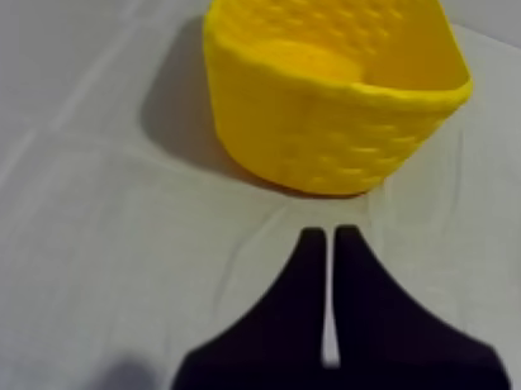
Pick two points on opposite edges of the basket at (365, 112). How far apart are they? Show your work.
Physical size ≈ 17.3 cm
Edge pixels: (206, 19), (439, 124)
Size in the image = √((439 - 206)² + (124 - 19)²) = 256 px
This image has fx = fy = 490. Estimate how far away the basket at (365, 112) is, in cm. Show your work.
Distance from the camera = focal length · physical size / size in the image = 490 · 17.3 / 256 = 33.1 cm
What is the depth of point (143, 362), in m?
0.251
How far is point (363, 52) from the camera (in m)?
0.509
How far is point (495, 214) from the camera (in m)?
0.423
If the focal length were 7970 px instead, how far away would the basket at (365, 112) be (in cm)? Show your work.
Distance from the camera = focal length · physical size / size in the image = 7970 · 17.3 / 256 = 538.6 cm
